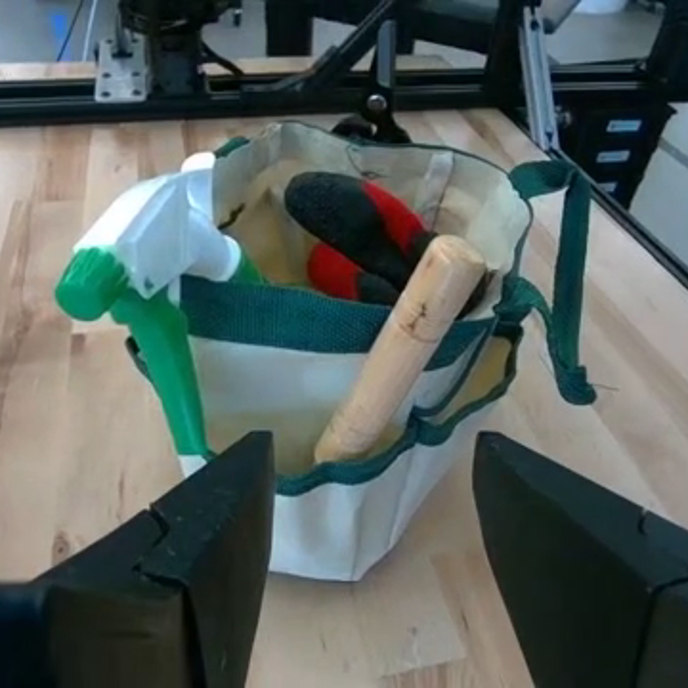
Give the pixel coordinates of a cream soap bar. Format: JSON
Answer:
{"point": null}
Where in the image can you see the green spray bottle? Format: JSON
Answer:
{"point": [153, 268]}
Locate the wooden handle and estimate the distance from the camera (mm). Format: JSON
Answer:
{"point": [402, 344], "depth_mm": 182}
